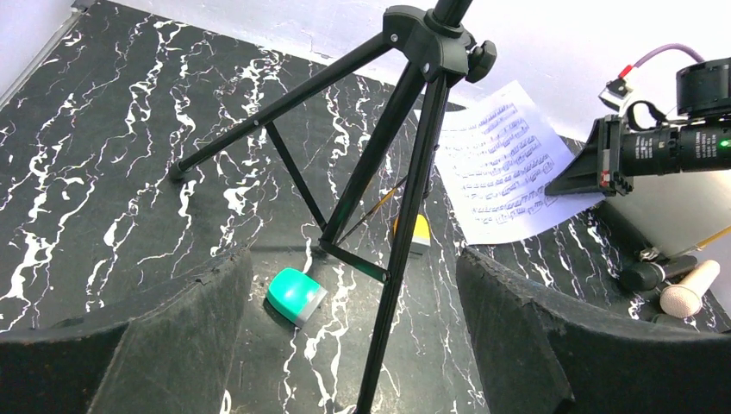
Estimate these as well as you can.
Of the tripod seen at 406,198 and the spot at pixel 355,83, the camera is closer to the tripod seen at 406,198.
Of the spot at pixel 624,338 and the spot at pixel 163,266, the camera is closer to the spot at pixel 624,338.
Of the black microphone seen at 646,274 and the spot at pixel 173,115, the camera is closer to the spot at pixel 173,115.
Of the beige-headed microphone seen at 690,294 and the spot at pixel 126,182, the camera is closer to the spot at pixel 126,182.
Of the spot at pixel 252,148 and the spot at pixel 659,301, the camera is closer to the spot at pixel 252,148.
Between the tripod seen at 406,198 and the spot at pixel 624,338, the distance is 8.0 in.
The straight-line distance between the beige-headed microphone seen at 690,294 and the black microphone seen at 646,274 is 2.9 in.
In the real scene, the spot at pixel 126,182 and the spot at pixel 163,266 are separated by 4.4 in, point to point.
